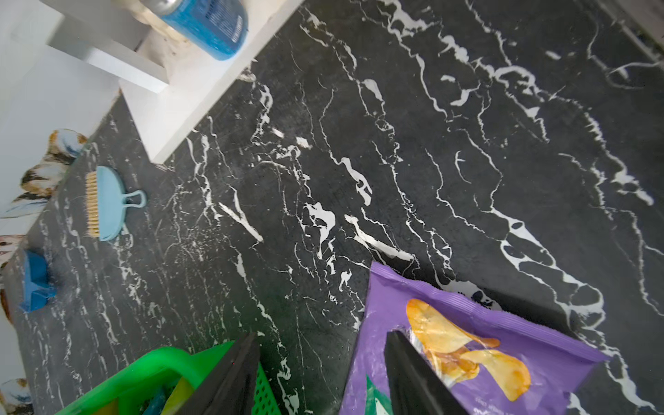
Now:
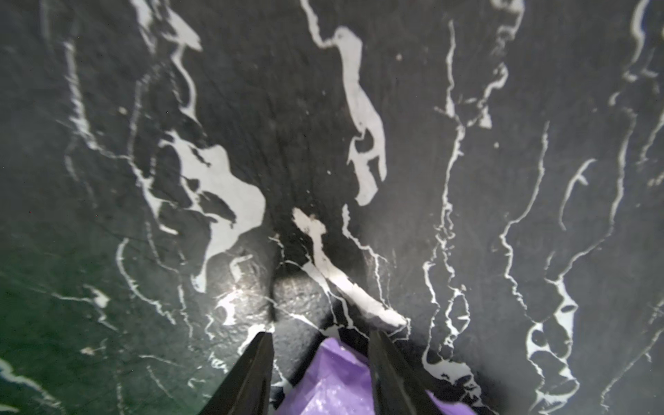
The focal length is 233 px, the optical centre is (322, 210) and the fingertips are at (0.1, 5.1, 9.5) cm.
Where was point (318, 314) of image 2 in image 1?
[368, 261]
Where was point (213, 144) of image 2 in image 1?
[316, 202]
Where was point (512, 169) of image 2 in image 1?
[422, 169]
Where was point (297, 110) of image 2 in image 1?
[336, 183]
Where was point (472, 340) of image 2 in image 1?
[462, 262]
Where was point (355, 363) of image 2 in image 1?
[392, 278]
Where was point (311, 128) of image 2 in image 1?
[342, 186]
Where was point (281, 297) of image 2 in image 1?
[350, 255]
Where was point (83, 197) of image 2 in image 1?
[285, 231]
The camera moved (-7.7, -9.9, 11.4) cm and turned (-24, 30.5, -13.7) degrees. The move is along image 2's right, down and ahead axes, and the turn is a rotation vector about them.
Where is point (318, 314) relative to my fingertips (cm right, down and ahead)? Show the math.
Match in image 1: (368, 261)
Lens distortion: small
With the camera's turn undone = (368, 261) rotated by (24, -30.5, 13.7) degrees = (238, 154)
Disparity in y = 154 - 314 = -160 px
Pixels from centre = 154 - 210 = -56 px
Depth = (focal length * move down - pixels from centre * move ahead) / disparity = (233 * (-9.9) - (-56) * 11.4) / (-160) = (-2306.7 - (-638.4)) / (-160) = -1668.3 / (-160) = 10.4 cm
Right of the camera ~ -0.2 cm
Down from the camera ~ 4.4 cm
Offset = (right, down, depth) - fingertips = (-0.2, 4.4, 10.4) - (0.1, 5.1, 9.5) = (-0.3, -0.7, 0.9) cm
Between the fingers? maybe
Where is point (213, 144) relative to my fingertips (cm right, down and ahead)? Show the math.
Match in image 1: (316, 202)
Lens distortion: small
With the camera's turn undone = (316, 202) rotated by (24, -30.5, 13.7) degrees = (183, 63)
Disparity in y = 63 - 144 = -81 px
Pixels from centre = 63 - 210 = -147 px
Depth = (focal length * move down - pixels from centre * move ahead) / disparity = (233 * (-9.9) - (-147) * 11.4) / (-81) = (-2306.7 - (-1675.8)) / (-81) = -630.9 / (-81) = 7.8 cm
Right of the camera = (x - centre x) * depth / focal length = (213 - 322) * 7.8 / 233 = -3.6 cm
Down from the camera = (y - centre y) * depth / focal length = (144 - 210) * 7.8 / 233 = -2.2 cm
Offset = (right, down, depth) - fingertips = (-3.6, -2.2, 7.8) - (0.1, 5.1, 9.5) = (-3.7, -7.3, -1.7) cm
Between the fingers? no
